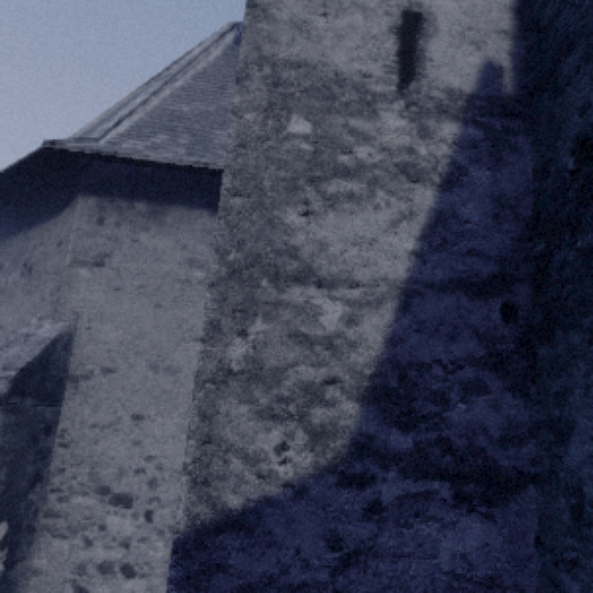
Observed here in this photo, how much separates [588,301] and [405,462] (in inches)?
64.1

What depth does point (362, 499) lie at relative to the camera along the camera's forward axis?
4.25 m

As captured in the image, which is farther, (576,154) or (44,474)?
(44,474)

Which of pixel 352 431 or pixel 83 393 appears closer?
pixel 352 431

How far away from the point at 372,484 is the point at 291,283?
4.90ft

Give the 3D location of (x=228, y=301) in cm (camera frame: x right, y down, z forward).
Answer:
(-46, 3, 450)

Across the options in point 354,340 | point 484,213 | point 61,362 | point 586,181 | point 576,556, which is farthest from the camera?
point 61,362

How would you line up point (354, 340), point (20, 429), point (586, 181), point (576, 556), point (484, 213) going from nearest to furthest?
1. point (576, 556)
2. point (586, 181)
3. point (354, 340)
4. point (484, 213)
5. point (20, 429)

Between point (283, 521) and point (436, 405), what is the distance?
130cm

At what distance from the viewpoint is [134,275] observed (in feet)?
28.7

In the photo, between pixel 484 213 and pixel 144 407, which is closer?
pixel 484 213

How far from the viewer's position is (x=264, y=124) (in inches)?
191

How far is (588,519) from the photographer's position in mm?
3653

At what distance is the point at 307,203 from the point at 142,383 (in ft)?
15.2

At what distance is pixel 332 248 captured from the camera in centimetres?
465

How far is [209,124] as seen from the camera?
32.1 ft

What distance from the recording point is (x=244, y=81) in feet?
16.1

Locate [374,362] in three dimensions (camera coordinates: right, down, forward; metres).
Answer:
(0.57, 0.46, 4.48)

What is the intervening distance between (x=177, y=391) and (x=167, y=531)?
1701 millimetres

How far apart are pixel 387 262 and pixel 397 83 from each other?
154cm

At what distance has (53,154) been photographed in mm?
8655

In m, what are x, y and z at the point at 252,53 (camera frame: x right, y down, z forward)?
(-0.34, -1.94, 4.99)

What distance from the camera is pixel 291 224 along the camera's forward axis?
184 inches
